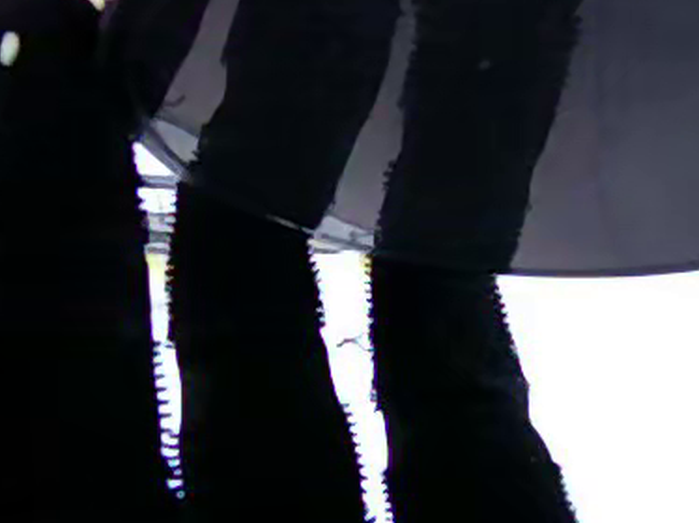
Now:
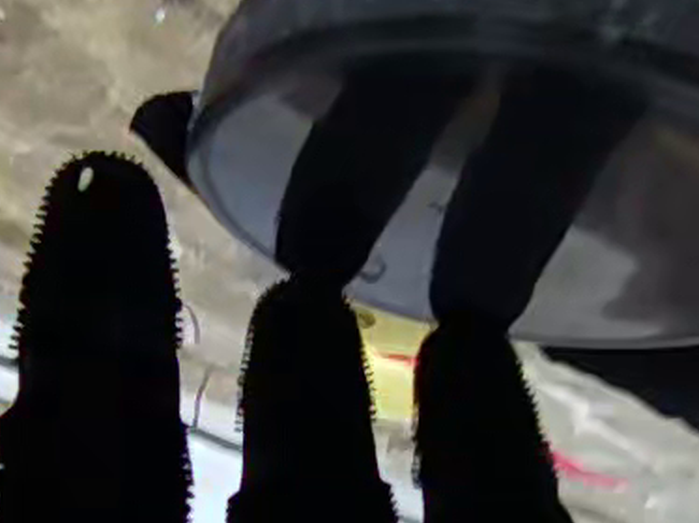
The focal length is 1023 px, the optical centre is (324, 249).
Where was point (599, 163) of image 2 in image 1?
on the gripper
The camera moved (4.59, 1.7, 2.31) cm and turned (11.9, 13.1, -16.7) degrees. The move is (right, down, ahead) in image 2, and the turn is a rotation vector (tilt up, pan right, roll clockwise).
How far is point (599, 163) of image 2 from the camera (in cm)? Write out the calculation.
Same point in image 1: it moves with the camera, so can't triangulate
Depth by eye ≈ 10.2 cm
